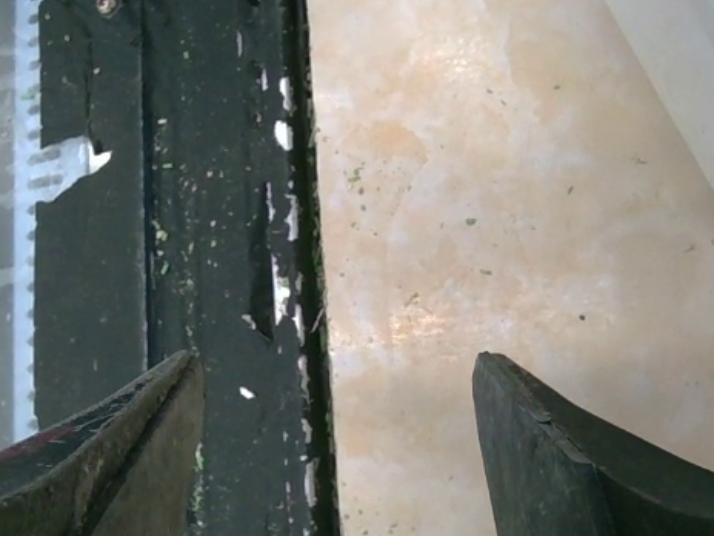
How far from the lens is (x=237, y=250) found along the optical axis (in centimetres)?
24.5

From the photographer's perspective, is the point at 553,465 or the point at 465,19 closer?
the point at 553,465

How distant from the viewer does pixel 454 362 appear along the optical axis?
21.6 cm

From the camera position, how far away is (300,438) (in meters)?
0.228

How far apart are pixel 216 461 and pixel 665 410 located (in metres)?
0.149

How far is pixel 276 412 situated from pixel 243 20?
0.487 feet

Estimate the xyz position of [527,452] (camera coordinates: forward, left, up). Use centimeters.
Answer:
(10.7, -2.7, -3.0)

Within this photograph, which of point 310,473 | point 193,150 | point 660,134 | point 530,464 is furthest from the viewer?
point 193,150

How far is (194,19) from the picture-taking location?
265mm

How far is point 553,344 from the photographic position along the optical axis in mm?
207

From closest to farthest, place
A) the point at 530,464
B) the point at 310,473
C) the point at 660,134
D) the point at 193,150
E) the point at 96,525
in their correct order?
the point at 96,525 < the point at 530,464 < the point at 660,134 < the point at 310,473 < the point at 193,150

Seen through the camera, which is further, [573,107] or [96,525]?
[573,107]

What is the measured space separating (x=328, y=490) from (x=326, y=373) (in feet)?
0.131

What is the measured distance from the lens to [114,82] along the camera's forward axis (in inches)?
10.53

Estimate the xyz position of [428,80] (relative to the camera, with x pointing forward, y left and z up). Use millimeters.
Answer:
(232, -25, 65)

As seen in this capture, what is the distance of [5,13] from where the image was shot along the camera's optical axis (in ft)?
0.959

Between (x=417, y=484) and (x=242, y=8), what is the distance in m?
0.187

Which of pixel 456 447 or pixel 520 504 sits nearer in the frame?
pixel 520 504

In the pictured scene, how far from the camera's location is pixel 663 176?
0.202 metres

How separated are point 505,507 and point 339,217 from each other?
13.4 cm

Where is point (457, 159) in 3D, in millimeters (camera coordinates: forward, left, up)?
(224, -34, 36)

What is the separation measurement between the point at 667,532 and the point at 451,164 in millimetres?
174

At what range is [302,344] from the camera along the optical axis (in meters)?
0.233
